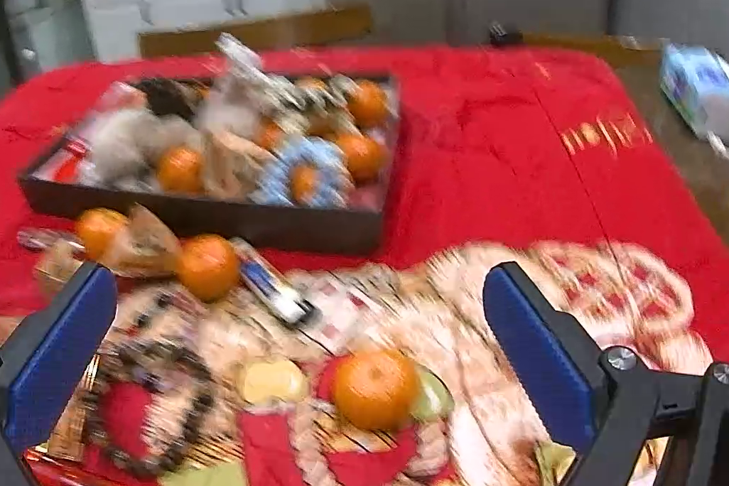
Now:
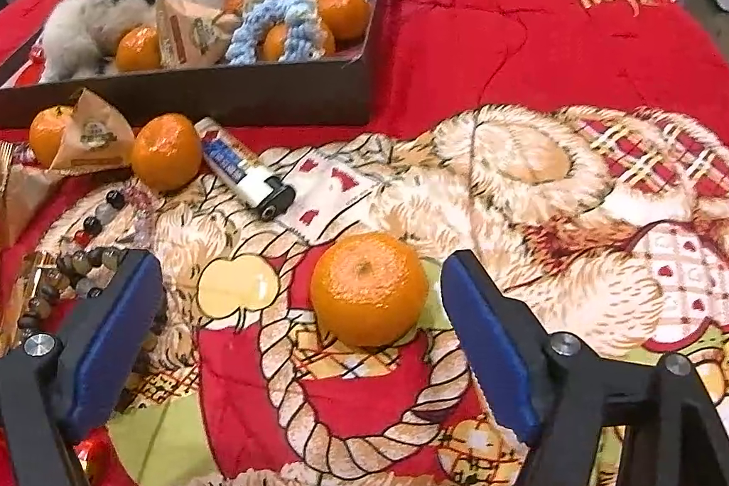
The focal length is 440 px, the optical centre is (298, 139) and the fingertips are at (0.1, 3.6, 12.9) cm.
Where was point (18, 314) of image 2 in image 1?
[84, 391]
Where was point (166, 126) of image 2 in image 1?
[210, 246]
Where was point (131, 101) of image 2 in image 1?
[176, 216]
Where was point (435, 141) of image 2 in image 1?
[430, 273]
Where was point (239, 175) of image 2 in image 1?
[272, 294]
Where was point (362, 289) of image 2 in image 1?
[374, 387]
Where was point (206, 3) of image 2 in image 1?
[242, 134]
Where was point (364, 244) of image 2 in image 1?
[375, 356]
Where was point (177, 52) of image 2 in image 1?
[218, 179]
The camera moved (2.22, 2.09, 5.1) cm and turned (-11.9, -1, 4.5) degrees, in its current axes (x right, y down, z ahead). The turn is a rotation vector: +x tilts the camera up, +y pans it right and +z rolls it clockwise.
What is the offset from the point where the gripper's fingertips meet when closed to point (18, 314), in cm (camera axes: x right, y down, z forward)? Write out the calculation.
In image 1: (84, 391)
Lens distortion: too large to triangulate
Depth ≈ 15.5 cm
Right of the camera ≈ -12.5 cm
Down from the camera ≈ 7.8 cm
From the fingertips = (right, down, depth) - fingertips = (-12.5, 7.8, 15.5) - (0.1, 3.6, 12.9) = (-12.6, 4.2, 2.6) cm
If I closed now, would that point be between the fingertips? no
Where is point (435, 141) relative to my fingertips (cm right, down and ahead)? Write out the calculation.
In image 1: (430, 273)
Lens distortion: too large to triangulate
Depth ≈ 19.9 cm
Right of the camera ≈ 6.4 cm
Down from the camera ≈ 0.1 cm
From the fingertips = (right, down, depth) - fingertips = (6.4, 0.1, 19.9) - (0.1, 3.6, 12.9) = (6.3, -3.5, 7.0) cm
If I closed now, would that point be between the fingertips? no
